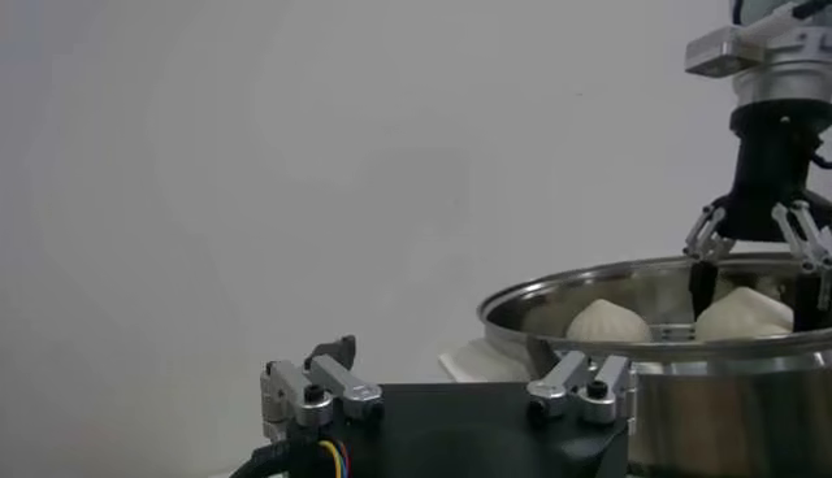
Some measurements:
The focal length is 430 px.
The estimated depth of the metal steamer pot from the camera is 21 centimetres.
